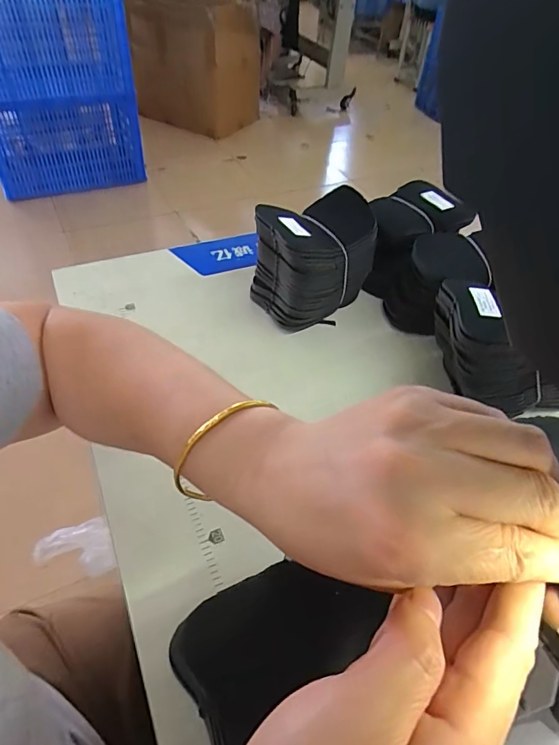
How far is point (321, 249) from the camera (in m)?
0.48
